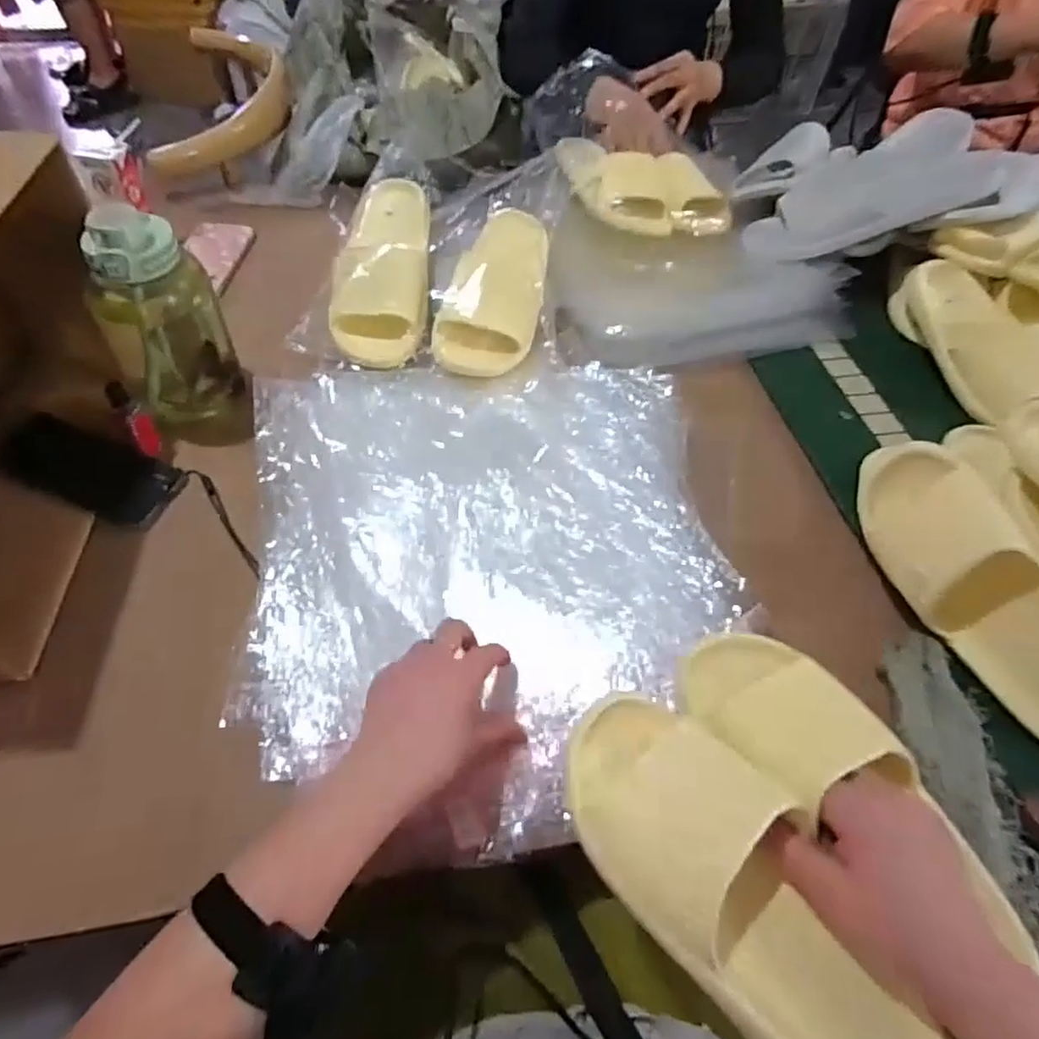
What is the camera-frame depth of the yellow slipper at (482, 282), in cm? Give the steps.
Opposite edges: (520, 210), (469, 377)
Actual span parallel to the image plane ~ 19.5 cm
Span in the image = sqrt((520 - 469)**2 + (377 - 210)**2) = 175 px
Focal length ~ 670 px
Distance = focal length * actual span / span in the image = 670 * 19.5 / 175 = 74.7 cm
